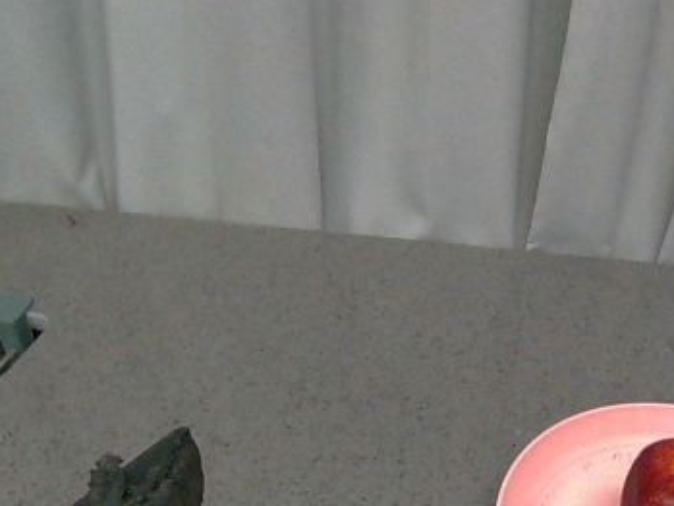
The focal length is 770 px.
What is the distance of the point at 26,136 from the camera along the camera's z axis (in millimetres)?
800

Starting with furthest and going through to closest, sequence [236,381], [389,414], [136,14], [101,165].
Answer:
[101,165] → [136,14] → [236,381] → [389,414]

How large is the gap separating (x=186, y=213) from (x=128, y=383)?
10.42 inches

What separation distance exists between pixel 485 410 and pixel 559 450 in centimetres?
7.5

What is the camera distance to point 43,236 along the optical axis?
768 millimetres

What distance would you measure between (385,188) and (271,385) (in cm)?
25.4

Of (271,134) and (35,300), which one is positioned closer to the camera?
(35,300)

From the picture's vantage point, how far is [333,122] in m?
0.721

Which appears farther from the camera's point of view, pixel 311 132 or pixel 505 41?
pixel 311 132

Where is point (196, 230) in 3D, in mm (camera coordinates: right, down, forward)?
(-133, -20, 773)

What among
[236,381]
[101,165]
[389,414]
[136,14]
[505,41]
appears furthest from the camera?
[101,165]

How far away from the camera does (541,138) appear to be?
68.9 cm

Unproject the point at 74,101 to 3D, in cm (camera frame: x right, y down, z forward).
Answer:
(-24.7, -14.2, 78.8)

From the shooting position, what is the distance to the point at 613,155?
2.189 feet

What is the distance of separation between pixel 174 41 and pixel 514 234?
35.1 centimetres

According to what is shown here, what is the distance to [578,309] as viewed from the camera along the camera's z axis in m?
0.639

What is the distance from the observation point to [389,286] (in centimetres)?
67.7

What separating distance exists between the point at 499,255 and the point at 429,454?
0.282m

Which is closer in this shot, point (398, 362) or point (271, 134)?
point (398, 362)

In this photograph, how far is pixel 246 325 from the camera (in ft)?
2.069

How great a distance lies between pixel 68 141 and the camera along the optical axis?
0.805 meters

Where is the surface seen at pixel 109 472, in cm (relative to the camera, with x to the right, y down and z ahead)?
(-2.7, 2.6, 9.4)

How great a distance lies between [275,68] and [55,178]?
26.7 centimetres
